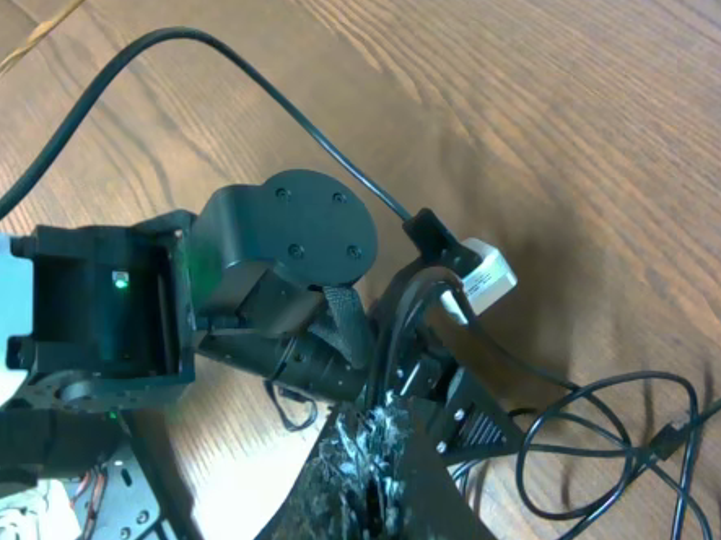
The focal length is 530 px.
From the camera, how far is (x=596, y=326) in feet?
1.25

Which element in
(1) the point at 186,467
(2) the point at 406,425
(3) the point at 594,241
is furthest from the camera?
(1) the point at 186,467

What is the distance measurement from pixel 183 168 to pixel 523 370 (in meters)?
0.40

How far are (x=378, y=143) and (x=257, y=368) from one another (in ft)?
0.95

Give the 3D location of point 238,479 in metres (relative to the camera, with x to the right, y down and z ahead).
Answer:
(-0.099, 0.169, 0.430)

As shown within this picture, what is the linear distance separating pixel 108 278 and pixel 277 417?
9.48 inches

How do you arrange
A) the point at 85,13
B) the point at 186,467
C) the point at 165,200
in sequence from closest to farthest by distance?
the point at 186,467
the point at 165,200
the point at 85,13

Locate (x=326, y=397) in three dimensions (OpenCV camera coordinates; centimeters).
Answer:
(-1.8, 6.7, 28.1)

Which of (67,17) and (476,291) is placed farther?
(67,17)

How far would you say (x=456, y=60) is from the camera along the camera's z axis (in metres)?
0.49

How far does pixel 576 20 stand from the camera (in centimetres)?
46.8

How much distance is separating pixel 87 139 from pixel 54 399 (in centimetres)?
50.9

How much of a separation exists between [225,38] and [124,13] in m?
0.18

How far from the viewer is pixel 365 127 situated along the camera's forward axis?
50.1cm

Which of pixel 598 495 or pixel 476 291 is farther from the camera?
pixel 598 495

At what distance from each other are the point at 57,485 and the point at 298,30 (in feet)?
1.61

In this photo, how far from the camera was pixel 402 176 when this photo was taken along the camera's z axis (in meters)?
0.47

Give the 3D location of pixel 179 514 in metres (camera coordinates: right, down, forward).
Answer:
(-0.148, 0.201, 0.435)

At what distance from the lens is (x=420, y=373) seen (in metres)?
0.27

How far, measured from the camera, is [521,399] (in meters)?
0.38

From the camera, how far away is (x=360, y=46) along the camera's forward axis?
1.759 ft

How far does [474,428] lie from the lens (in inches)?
11.51

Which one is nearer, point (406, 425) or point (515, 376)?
point (406, 425)
